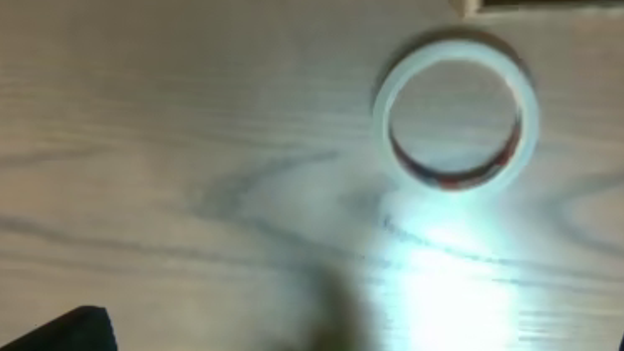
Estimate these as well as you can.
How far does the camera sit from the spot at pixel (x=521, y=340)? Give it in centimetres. Approximately 35.2 centimetres.
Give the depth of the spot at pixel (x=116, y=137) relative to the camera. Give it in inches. Looks like 13.7 inches.
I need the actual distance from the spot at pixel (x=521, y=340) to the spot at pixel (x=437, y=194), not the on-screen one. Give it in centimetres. Looks like 11.8 centimetres.
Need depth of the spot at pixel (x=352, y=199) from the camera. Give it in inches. I'd say 13.3 inches.
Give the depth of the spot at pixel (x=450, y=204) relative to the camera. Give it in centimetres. It's roughly 32.8 centimetres from the lens.
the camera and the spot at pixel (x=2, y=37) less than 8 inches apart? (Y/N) N
